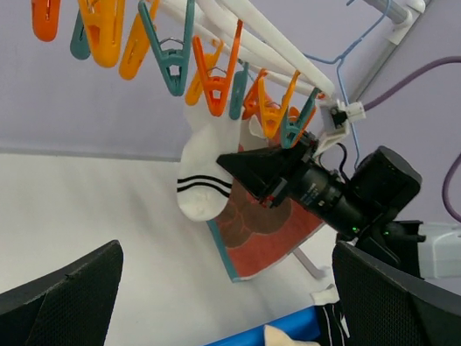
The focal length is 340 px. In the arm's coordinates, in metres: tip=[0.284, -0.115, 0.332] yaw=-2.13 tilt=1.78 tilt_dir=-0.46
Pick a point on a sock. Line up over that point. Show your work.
Sock: at (203, 172)
Where the gripper would land: below the image
Error right in the image ~ 0.027 m
Error up in the image ~ 0.305 m
Image right, in the arm's axes = (cos(yaw), sin(yaw)) = (cos(-2.13), sin(-2.13)) = (-0.531, -0.848)
Image up, in the arm's axes = (-sin(yaw), cos(yaw)) = (0.848, -0.531)
Move = error right * image right + error up * image up = 0.027 * (-0.531, -0.848) + 0.305 * (0.848, -0.531) = (0.244, -0.185) m
New position = tip + move = (0.284, -0.115) + (0.244, -0.185) = (0.528, -0.300) m
Length of the move = sqrt(0.244**2 + (-0.185)**2) = 0.306 m
Lined up before the move (within 0.02 m)? 0.306 >= 0.02, so no
